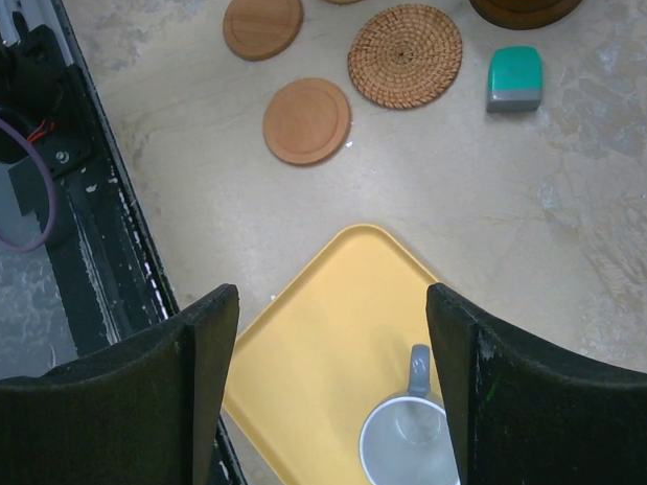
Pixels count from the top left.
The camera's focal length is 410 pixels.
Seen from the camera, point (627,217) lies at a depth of 32.4 cm.
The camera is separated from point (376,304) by 36.6 cm.
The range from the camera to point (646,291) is 31.3 cm.
